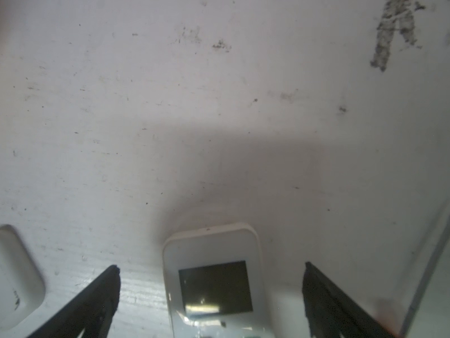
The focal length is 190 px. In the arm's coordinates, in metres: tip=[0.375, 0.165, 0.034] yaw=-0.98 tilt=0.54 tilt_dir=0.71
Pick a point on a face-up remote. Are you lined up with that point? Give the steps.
Face-up remote: at (206, 246)
Where the gripper would land: (211, 267)
Error right in the image ≈ -0.002 m
Error up in the image ≈ 0.010 m
Image right, in the arm's axes = (cos(yaw), sin(yaw)) = (cos(-0.98), sin(-0.98)) = (0.557, -0.830)
Image up, in the arm's axes = (-sin(yaw), cos(yaw)) = (0.830, 0.557)
Move = error right · image right + error up · image up = -0.002 · (0.557, -0.830) + 0.010 · (0.830, 0.557) = (0.007, 0.007) m
New position = tip + move = (0.375, 0.165) + (0.007, 0.007) = (0.382, 0.172) m
Length of the move = √(0.007² + 0.007²) = 0.010 m
Lined up (within 0.02 m)? 0.010 < 0.02, so yes
